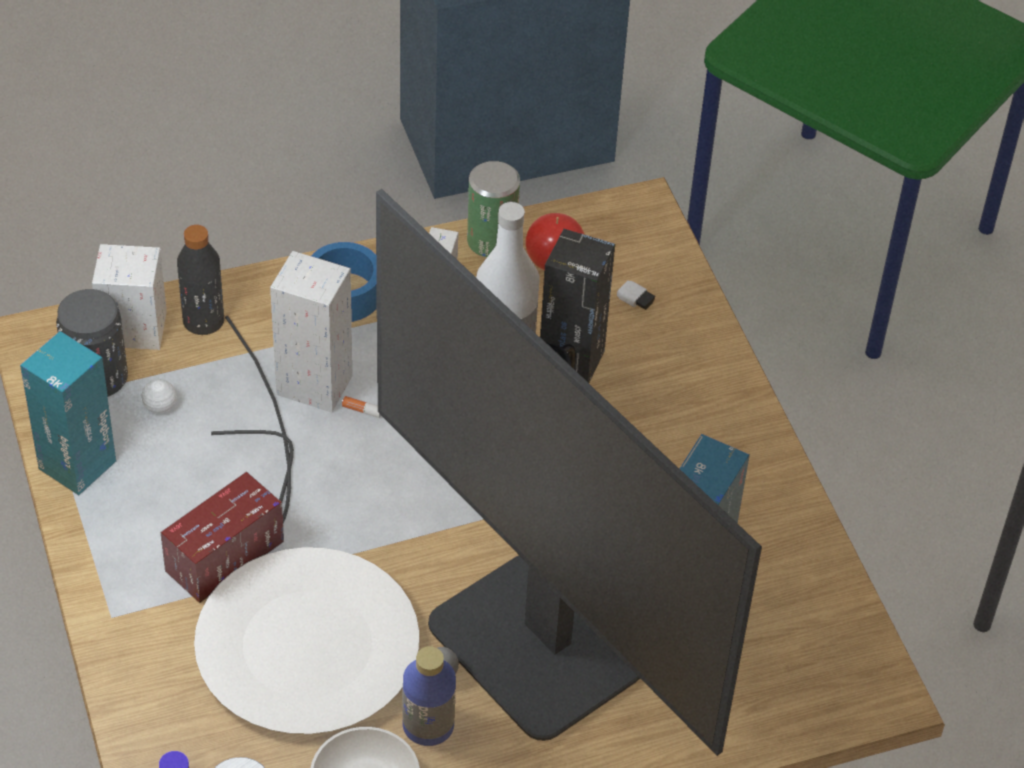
<question>which one closer to camera, point [648, 441] or the bottle near [200, 283]?</question>
<answer>point [648, 441]</answer>
<question>Less than 5.8 meters from the camera: is that where the battery near [360, 406] is? Answer yes or no.</question>
<answer>yes</answer>
<question>Any idea how far the box near [312, 331] is from the battery near [360, 406]?</question>
<answer>approx. 0.14 meters</answer>
